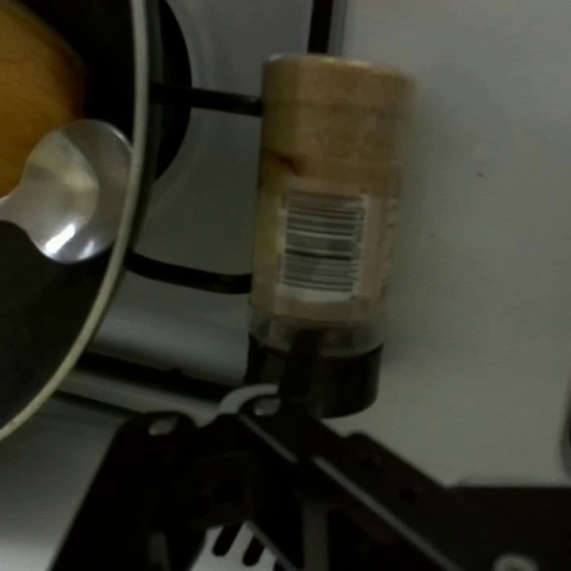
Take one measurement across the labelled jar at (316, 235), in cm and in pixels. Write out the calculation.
Physical size ~ 4.2 cm
Edges: (254, 228), (390, 244)
Size in the image = sqrt((390 - 254)**2 + (244 - 228)**2) = 137 px
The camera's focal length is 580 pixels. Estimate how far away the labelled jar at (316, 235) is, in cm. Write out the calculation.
Depth = focal length * physical size / size in the image = 580 * 4.2 / 137 = 17.8 cm
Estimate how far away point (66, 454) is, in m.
0.234
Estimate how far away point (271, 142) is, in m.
0.173
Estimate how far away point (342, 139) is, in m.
0.168
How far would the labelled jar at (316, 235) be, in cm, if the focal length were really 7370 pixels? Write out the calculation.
Depth = focal length * physical size / size in the image = 7370 * 4.2 / 137 = 225.9 cm
